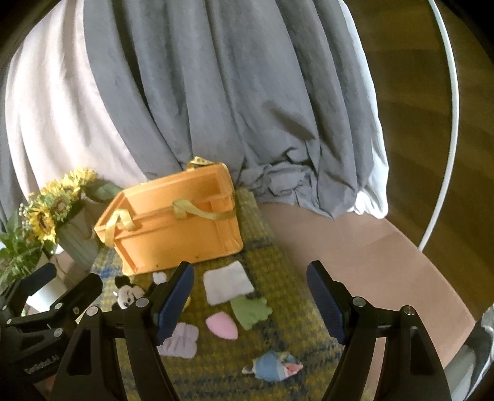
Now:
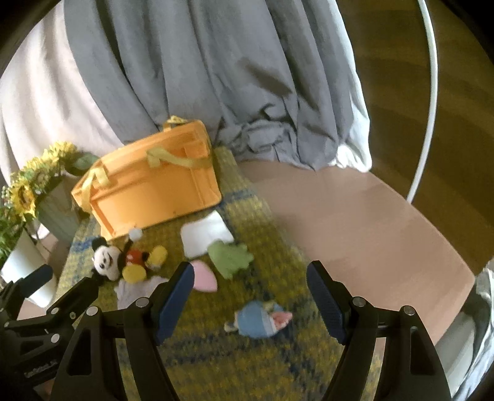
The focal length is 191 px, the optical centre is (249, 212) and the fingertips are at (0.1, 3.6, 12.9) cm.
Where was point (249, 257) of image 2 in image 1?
[268, 310]
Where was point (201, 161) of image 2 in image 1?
[226, 214]
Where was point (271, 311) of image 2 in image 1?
[285, 361]
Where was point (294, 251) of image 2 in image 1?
[309, 305]
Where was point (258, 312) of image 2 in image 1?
[273, 361]
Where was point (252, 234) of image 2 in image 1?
[271, 286]
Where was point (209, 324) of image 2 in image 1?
[229, 366]
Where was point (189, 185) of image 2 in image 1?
[212, 232]
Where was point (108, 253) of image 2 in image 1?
[132, 293]
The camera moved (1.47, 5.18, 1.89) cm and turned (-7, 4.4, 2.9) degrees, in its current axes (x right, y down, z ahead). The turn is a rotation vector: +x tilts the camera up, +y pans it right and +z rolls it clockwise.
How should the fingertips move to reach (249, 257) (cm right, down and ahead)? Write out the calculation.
Same point in image 1: (268, 310)
Lens distortion: too large to triangulate
Depth by eye ≈ 24.9 cm
Right of the camera = (x − centre x) × depth / focal length = (249 − 249) × 24.9 / 191 = 0.0 cm
Down from the camera = (y − centre y) × depth / focal length = (257 − 212) × 24.9 / 191 = 5.9 cm
Offset = (right, down, depth) − fingertips = (0.0, 5.9, 24.9) − (0.1, 3.6, 12.9) = (-0.1, 2.3, 12.0) cm
Is that point where the fingertips would close? no
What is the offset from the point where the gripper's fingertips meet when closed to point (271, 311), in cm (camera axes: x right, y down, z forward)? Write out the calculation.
Same point in image 1: (285, 361)
Lens distortion: too large to triangulate
Depth by eye ≈ 17.9 cm
Right of the camera ≈ 2.3 cm
Down from the camera ≈ 10.4 cm
Offset = (right, down, depth) − fingertips = (2.3, 10.4, 17.9) − (0.1, 3.6, 12.9) = (2.2, 6.8, 5.0) cm
Is that point where the fingertips would close? no
